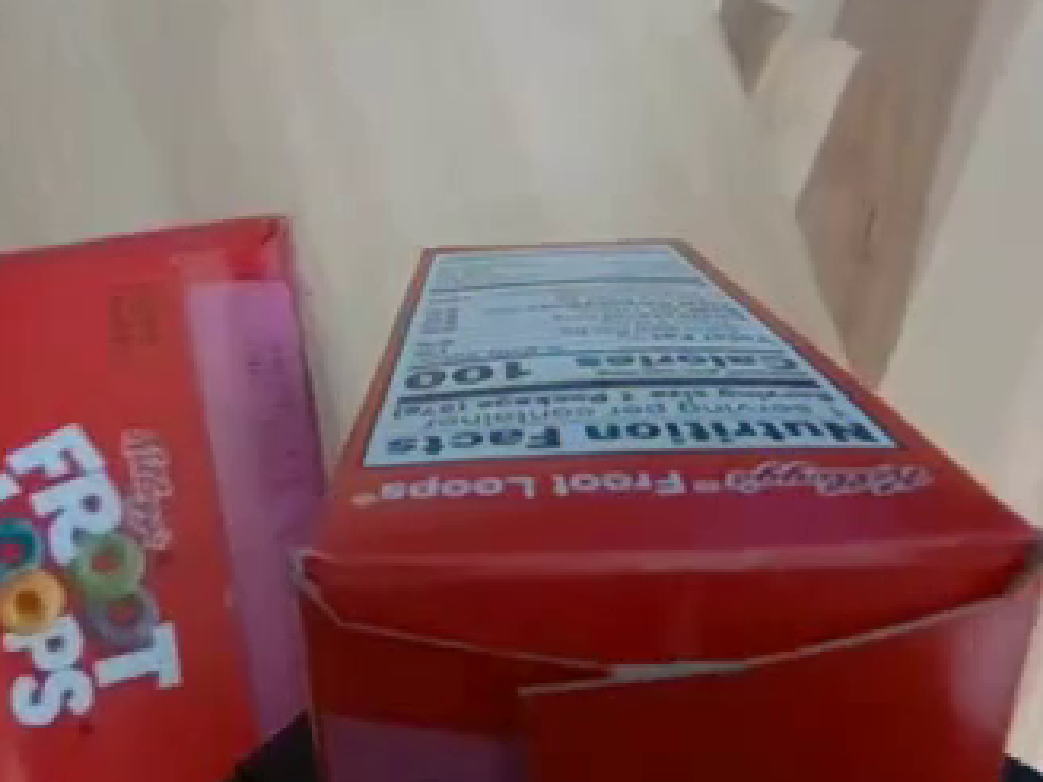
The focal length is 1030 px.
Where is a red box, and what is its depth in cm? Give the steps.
Position in the image: (669, 586)
Endpoints: (310, 662), (1022, 662)
Span in the image = 1022 − 310 = 712 px
Physical span ≈ 4.0 cm
Depth = focal length × physical span / span in the image = 1030 × 4.0 / 712 = 5.8 cm
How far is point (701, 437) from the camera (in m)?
0.07
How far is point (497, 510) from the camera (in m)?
0.06
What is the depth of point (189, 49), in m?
0.24
